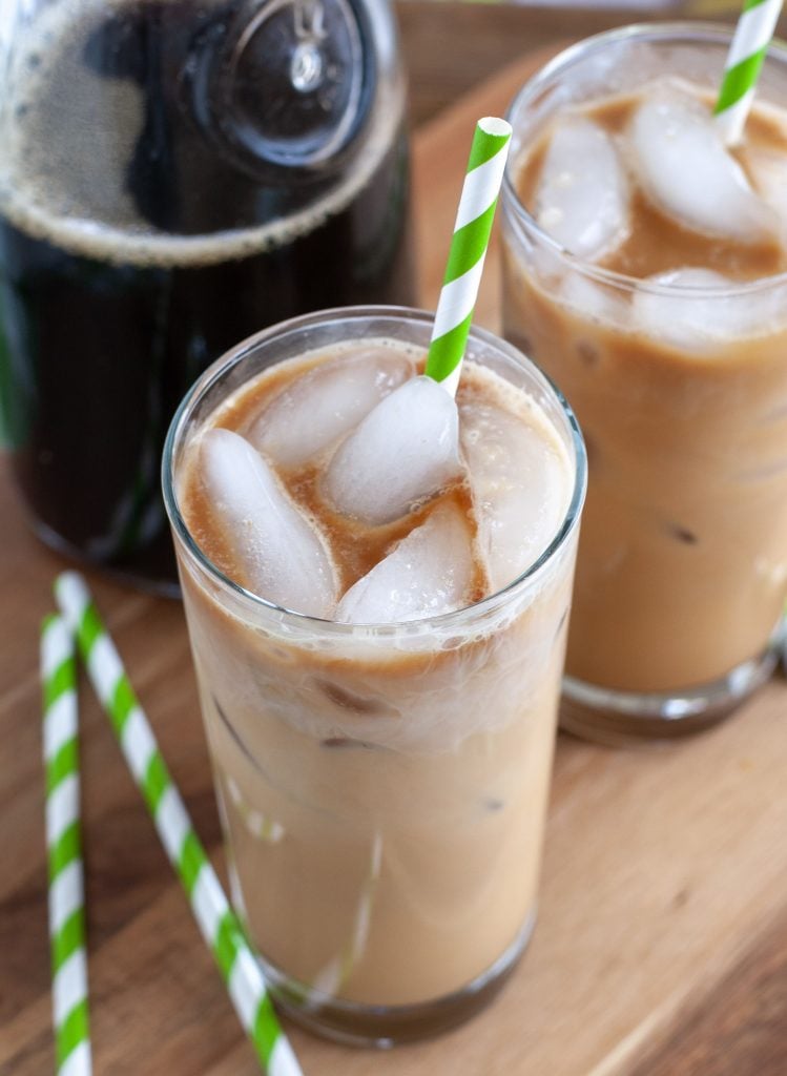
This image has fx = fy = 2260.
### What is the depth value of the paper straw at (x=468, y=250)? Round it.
About 38 centimetres

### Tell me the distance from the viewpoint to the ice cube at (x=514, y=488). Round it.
About 39 centimetres

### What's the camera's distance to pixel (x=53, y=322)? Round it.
About 49 centimetres

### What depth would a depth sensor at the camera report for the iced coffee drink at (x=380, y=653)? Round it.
About 37 centimetres

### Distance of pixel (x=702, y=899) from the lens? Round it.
About 48 centimetres

